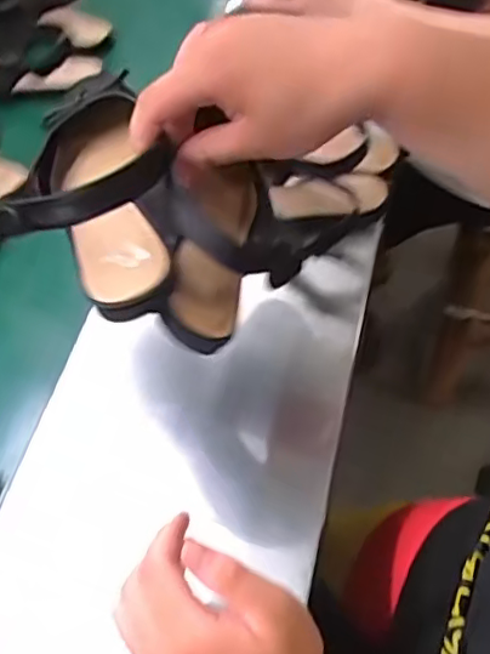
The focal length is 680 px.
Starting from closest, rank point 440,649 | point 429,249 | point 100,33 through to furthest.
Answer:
1. point 440,649
2. point 100,33
3. point 429,249

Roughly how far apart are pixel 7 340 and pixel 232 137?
0.314 m

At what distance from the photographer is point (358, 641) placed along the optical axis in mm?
527

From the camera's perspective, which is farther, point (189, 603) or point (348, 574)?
point (348, 574)

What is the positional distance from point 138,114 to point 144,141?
0.050 feet

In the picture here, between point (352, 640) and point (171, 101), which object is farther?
point (352, 640)

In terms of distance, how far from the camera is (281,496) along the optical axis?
684 mm

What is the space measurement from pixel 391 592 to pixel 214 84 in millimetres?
415

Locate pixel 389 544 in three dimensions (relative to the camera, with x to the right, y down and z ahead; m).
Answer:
(0.131, 0.195, 0.591)

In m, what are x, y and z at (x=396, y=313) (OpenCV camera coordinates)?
(0.346, -0.029, 1.554)

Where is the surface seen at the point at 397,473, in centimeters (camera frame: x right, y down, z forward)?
(33.1, 31.9, 144.0)

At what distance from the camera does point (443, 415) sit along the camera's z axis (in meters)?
1.432

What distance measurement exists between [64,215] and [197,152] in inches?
4.06

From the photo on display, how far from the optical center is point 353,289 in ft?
2.152

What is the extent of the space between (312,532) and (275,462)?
80 millimetres

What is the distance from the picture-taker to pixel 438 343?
1549 millimetres

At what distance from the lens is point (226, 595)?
1.151 feet

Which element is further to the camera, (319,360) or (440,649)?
(319,360)

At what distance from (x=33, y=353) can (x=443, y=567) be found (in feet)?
1.314

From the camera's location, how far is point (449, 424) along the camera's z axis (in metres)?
1.429

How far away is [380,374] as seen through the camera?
1589mm

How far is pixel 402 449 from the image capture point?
1446 mm

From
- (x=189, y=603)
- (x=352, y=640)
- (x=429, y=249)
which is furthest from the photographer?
(x=429, y=249)
